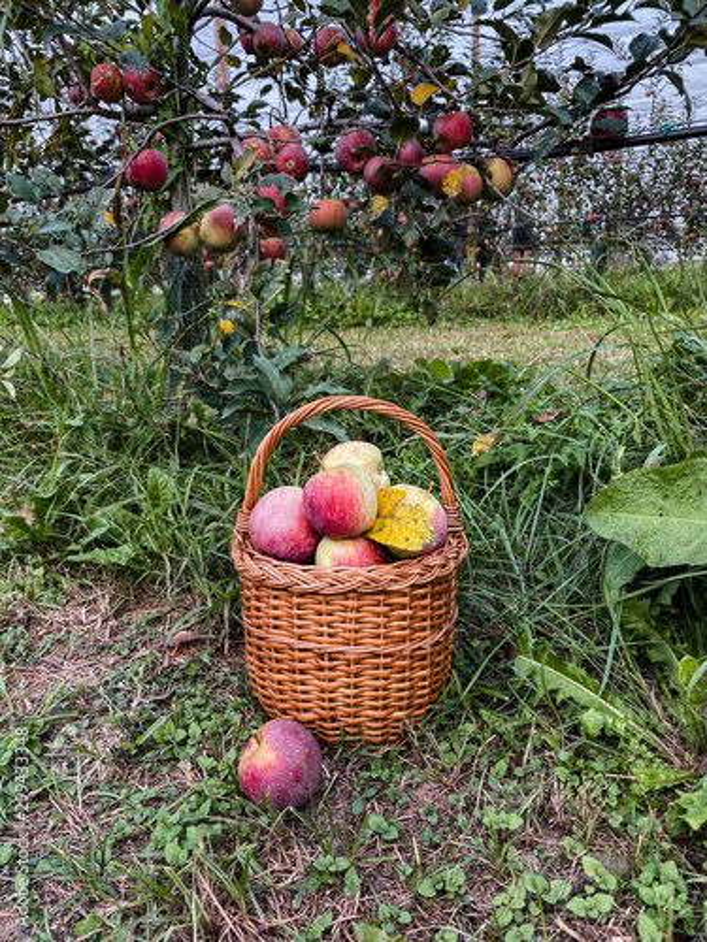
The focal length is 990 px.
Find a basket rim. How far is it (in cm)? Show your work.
Pixel: (347, 575)
Opposite edges: (236, 568), (459, 564)
Size in the image = √((459 - 236)² + (568 - 564)²) = 223 px
Actual size ≈ 19.1 cm
Depth = focal length · actual size / size in the image = 990 · 19.1 / 223 = 84.8 cm
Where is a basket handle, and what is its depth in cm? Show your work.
Pixel: (336, 406)
Opposite edges: (259, 445), (436, 438)
Size in the image = √((436 - 259)² + (445 - 438)²) = 177 px
Actual size ≈ 16.7 cm
Depth = focal length · actual size / size in the image = 990 · 16.7 / 177 = 93.4 cm
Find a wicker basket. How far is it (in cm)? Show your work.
Pixel: (349, 615)
Opposite edges: (349, 396), (349, 735)
Size in the image = 735 - 396 = 339 px
Actual size ≈ 30.1 cm
Depth = focal length · actual size / size in the image = 990 · 30.1 / 339 = 87.9 cm
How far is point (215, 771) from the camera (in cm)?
88.7
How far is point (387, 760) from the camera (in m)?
0.894
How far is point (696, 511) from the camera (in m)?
0.876
